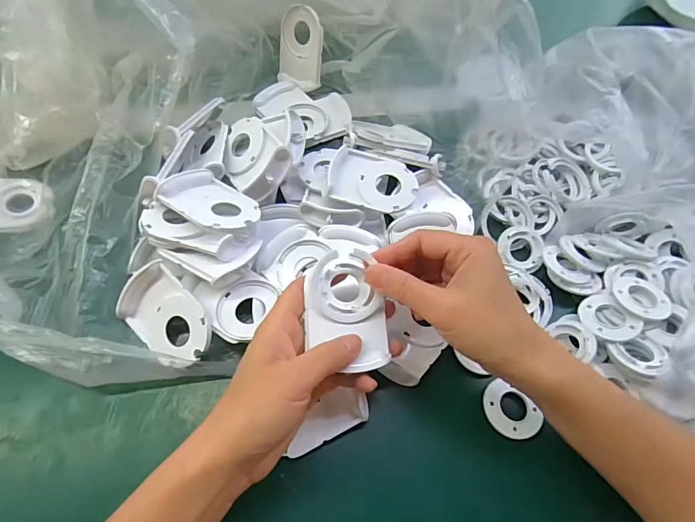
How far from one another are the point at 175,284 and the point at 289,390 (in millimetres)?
141

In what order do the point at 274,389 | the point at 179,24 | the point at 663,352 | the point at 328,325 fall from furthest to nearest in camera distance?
the point at 179,24
the point at 663,352
the point at 328,325
the point at 274,389

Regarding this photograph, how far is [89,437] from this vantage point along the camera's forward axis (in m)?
0.297

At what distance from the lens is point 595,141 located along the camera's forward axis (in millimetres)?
448

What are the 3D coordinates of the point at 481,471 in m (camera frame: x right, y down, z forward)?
(0.098, 0.153, 0.310)

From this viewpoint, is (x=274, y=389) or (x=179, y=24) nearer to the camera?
(x=274, y=389)

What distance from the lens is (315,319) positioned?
28.5 cm

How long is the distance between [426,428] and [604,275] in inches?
8.33

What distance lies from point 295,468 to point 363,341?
0.330 feet

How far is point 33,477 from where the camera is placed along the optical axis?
0.281 metres

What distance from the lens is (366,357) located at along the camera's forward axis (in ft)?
0.927

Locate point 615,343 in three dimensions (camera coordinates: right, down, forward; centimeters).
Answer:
(20.7, 6.4, 32.7)

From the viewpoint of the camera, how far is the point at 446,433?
1.049 feet

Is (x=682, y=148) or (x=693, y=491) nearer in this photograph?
(x=693, y=491)

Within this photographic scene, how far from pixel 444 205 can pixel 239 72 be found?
25.5 cm

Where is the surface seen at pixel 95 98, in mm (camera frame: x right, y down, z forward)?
(-241, -155, 405)

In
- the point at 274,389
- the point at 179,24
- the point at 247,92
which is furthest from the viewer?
the point at 247,92

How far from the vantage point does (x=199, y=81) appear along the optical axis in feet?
1.326

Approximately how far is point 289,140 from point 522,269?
0.238 metres

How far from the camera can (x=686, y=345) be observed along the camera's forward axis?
0.315 metres

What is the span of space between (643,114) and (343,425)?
1.293 feet

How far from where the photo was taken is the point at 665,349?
322 millimetres
